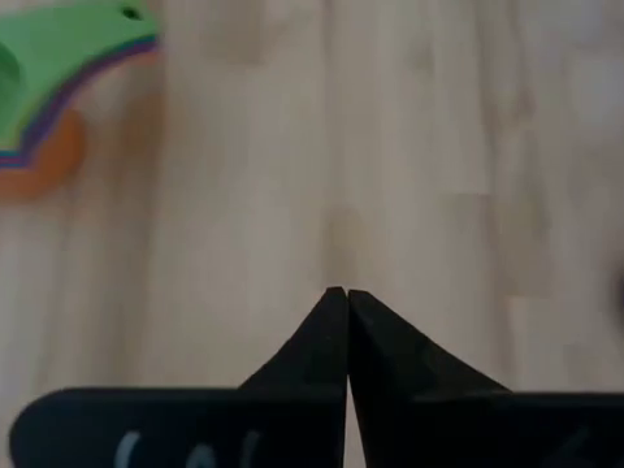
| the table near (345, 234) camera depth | 292 mm |
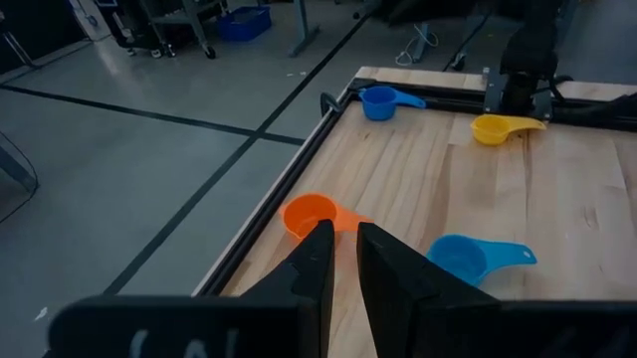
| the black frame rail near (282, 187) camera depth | 602 mm |
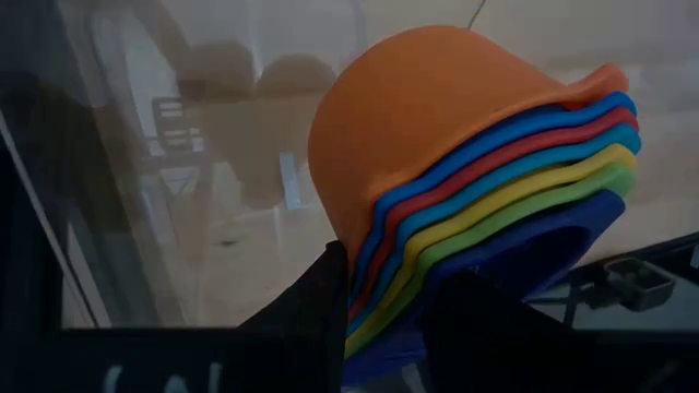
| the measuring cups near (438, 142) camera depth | 76 mm |
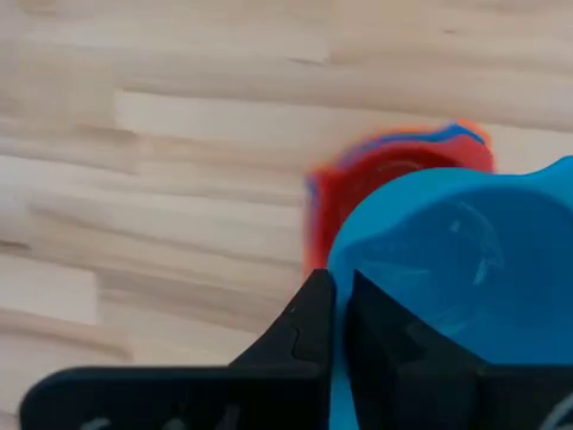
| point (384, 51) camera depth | 196 mm |
